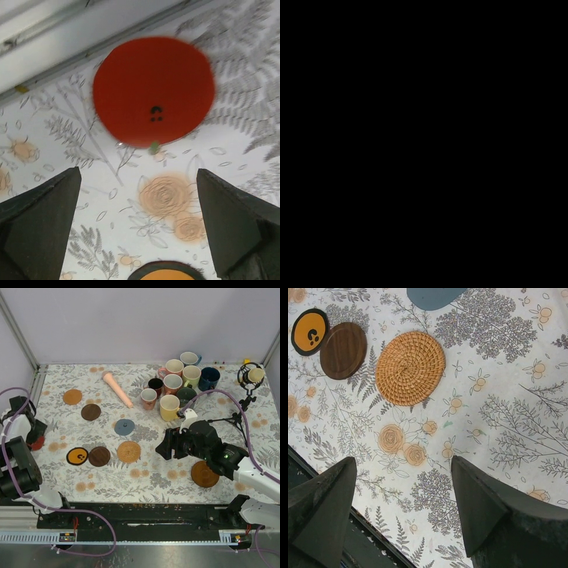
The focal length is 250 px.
### I'd like the distance from the camera to point (383,451).
[A] 34 cm
[B] 55 cm
[C] 90 cm
A

### How far is it from point (475,551) over to the woven coaster near (410,359)?
[A] 27 cm
[B] 16 cm
A

### How far away does the woven coaster near (410,359) sit from the point where this was shot?
[A] 53 cm
[B] 33 cm
B

### Give the depth of point (305,387) relative to the camera.
[A] 41 cm
[B] 27 cm
A

